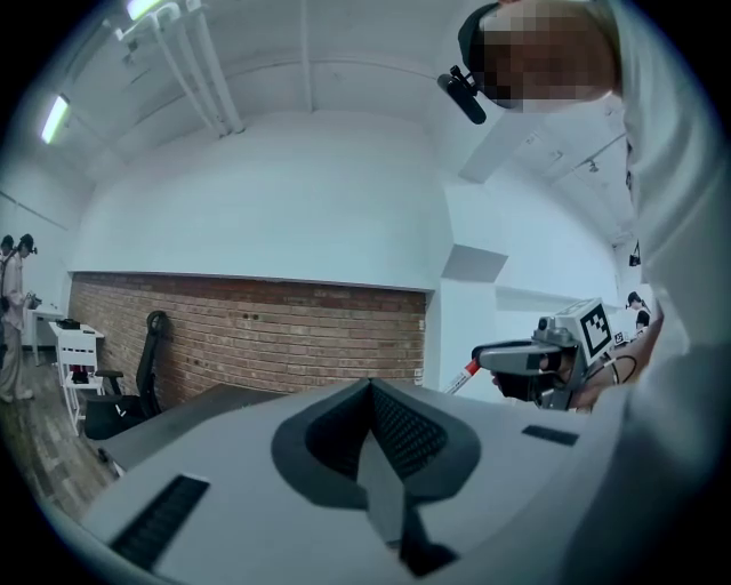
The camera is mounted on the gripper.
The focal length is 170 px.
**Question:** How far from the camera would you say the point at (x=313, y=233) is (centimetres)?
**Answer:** 92.1 cm

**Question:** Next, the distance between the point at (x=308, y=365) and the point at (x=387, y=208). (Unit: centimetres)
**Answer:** 106.0 cm

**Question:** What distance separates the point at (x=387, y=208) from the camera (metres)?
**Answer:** 1.009 m

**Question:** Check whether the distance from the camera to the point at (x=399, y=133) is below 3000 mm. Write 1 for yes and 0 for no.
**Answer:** 1

